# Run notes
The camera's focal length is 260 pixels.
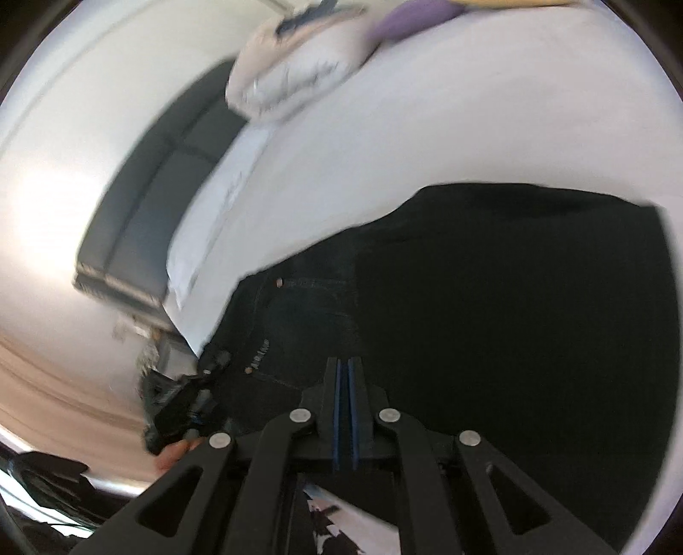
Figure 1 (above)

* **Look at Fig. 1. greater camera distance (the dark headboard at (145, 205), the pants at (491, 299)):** The dark headboard.
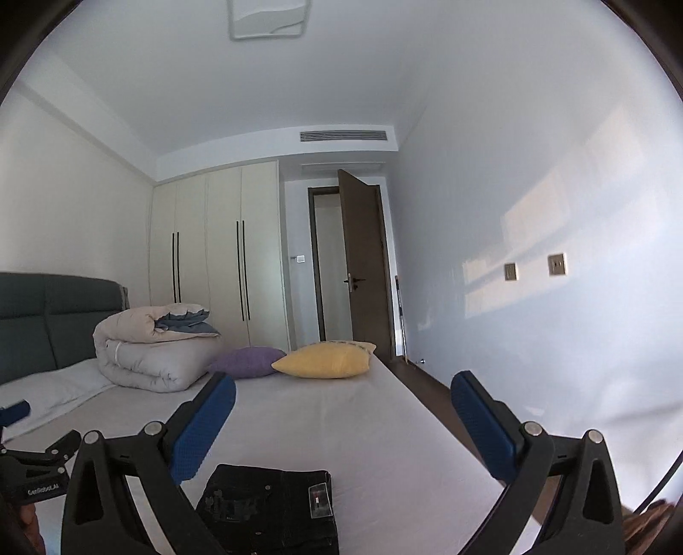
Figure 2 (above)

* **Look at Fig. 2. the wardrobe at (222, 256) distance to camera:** 104.8 inches.
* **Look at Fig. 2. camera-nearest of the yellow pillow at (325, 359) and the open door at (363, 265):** The yellow pillow.
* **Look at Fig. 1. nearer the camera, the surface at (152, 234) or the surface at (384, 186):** The surface at (384, 186).
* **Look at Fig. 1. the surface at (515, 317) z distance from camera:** 5.3 inches.
